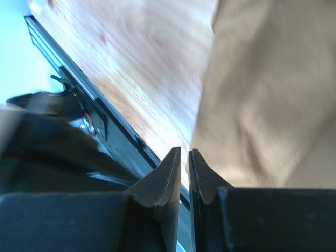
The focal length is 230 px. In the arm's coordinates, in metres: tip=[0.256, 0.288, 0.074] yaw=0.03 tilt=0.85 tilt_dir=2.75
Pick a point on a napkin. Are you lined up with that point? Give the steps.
Napkin: pixel (305, 90)
Going straight down, the gripper lands at: (238, 117)
Offset right in the picture ≈ 0.044 m
Offset up in the picture ≈ 0.039 m
Picture right, in the arm's axes = (cos(yaw), sin(yaw)) = (cos(0.03), sin(0.03)) = (1.000, 0.030)
Picture up, in the arm's axes = (-sin(yaw), cos(yaw)) = (-0.030, 1.000)
Move = offset right · picture right + offset up · picture up = 0.044 · (1.000, 0.030) + 0.039 · (-0.030, 1.000) = (0.043, 0.040) m
Goal = tip + move = (0.256, 0.288) + (0.043, 0.040) = (0.299, 0.328) m
Length of the move = √(0.043² + 0.040²) = 0.059 m
Lined up (within 0.02 m)? 0.059 ≥ 0.02, so no
